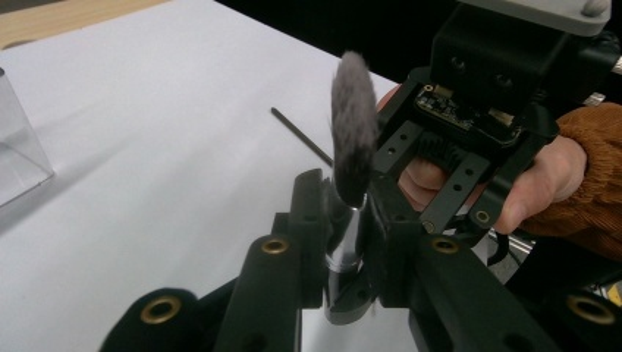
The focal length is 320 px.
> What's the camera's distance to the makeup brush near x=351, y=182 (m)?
0.076
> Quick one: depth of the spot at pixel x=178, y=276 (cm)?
20.8
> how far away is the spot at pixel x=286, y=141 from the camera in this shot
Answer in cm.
32.3
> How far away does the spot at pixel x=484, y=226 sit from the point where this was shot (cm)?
12.1
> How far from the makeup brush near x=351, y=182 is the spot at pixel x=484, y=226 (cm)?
7.5
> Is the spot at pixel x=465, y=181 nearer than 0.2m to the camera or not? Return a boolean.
True
